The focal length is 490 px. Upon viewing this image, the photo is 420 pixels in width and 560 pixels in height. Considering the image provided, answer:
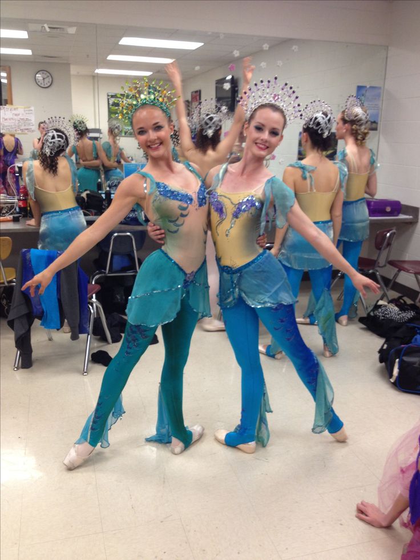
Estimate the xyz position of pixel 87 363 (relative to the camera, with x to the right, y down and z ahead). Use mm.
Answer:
(-751, 511, 2996)

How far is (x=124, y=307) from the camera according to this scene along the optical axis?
388 centimetres

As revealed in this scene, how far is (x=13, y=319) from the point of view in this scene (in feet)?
9.44

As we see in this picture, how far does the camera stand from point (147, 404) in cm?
267

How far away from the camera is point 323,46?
4.49 m

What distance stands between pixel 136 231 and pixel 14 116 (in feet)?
4.72

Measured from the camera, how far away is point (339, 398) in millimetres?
2754

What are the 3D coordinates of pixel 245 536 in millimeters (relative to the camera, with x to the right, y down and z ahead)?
(129, 944, 1795)

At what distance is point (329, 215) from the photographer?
10.4ft

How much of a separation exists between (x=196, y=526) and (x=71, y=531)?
0.46 metres

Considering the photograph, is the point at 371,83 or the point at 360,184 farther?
the point at 371,83

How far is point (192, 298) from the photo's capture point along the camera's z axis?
6.46 feet

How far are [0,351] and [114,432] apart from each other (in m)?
1.30

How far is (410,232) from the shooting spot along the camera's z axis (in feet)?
14.8

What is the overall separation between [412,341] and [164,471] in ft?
5.78

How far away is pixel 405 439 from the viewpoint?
5.80 ft

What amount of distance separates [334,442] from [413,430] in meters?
0.68

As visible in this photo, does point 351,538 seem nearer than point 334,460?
Yes

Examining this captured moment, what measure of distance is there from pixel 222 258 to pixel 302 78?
10.6 ft

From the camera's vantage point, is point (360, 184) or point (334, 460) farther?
point (360, 184)

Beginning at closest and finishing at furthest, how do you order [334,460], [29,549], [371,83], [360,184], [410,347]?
1. [29,549]
2. [334,460]
3. [410,347]
4. [360,184]
5. [371,83]

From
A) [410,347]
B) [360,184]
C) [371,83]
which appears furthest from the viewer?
[371,83]

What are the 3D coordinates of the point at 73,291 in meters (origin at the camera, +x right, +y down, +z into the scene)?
(-0.80, 0.07, 2.86)
